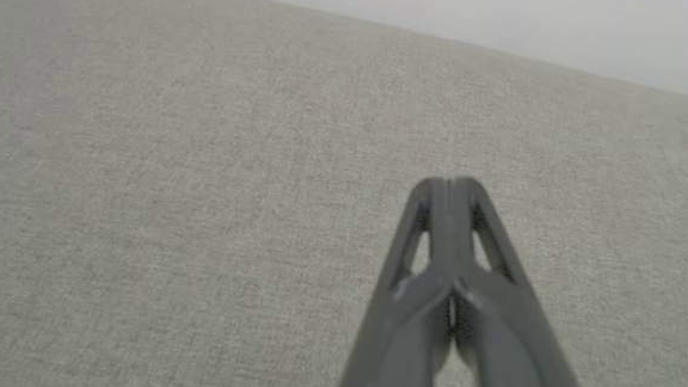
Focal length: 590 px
Which is closer to the camera if you compare pixel (653, 124) and pixel (634, 381)? Answer in a sentence.
Pretty sure it's pixel (634, 381).
Compare the depth of pixel (87, 298) and pixel (571, 184). Which is farther? Answer in a sentence.
It would be pixel (571, 184).
Distance from pixel (87, 298) to pixel (634, 381) (cm)? Tell me briefly.
Just about 21.6 centimeters.
Kindly provide the distance between pixel (653, 124) and pixel (591, 335). (Unit: cm) Tell me briefly.
Around 22.0 centimeters, point to point.
Tell me how far into the scene pixel (16, 318) sits, measured from the camera. (Unit: cm) Tell me briefly.
23.9 centimeters, roughly.
13 centimeters — is pixel (178, 178) closer than that to the camera? Return a boolean.
false
